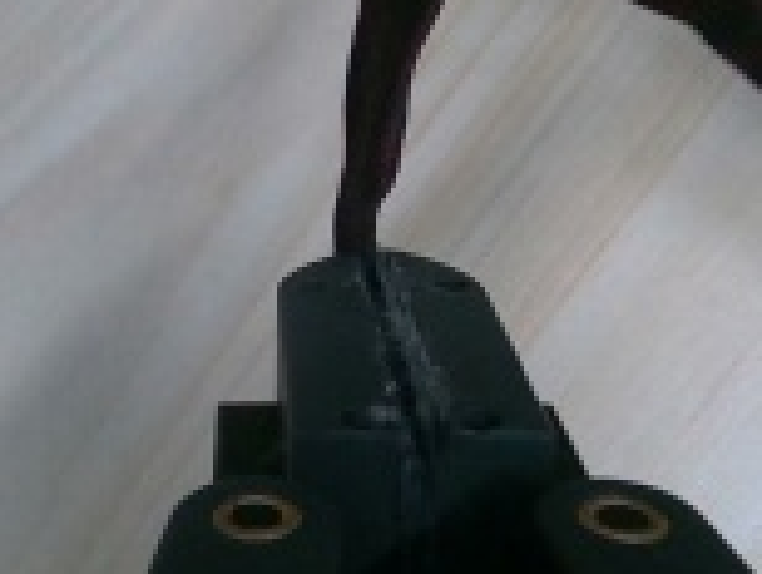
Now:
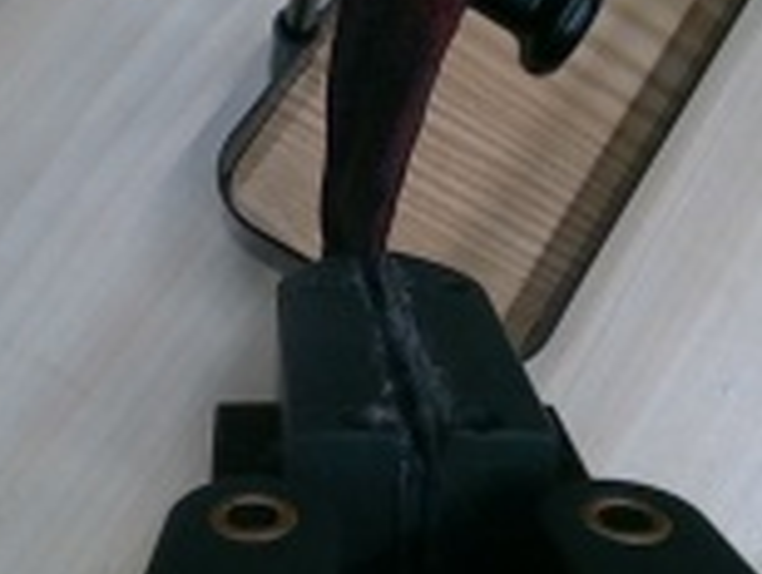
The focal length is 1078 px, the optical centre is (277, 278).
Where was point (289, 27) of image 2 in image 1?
out of view
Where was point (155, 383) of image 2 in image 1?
out of view
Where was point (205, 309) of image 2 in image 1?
out of view
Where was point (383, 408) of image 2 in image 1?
on the gripper
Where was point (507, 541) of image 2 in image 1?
on the gripper
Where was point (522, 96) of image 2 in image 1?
out of view
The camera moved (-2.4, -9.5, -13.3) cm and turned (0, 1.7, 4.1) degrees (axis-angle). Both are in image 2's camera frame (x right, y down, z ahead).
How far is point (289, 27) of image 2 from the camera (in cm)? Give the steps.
Match in image 1: out of view, so can't triangulate
Depth ≈ 29.3 cm
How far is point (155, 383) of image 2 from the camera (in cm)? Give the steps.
Match in image 1: out of view, so can't triangulate
Depth ≈ 30.1 cm
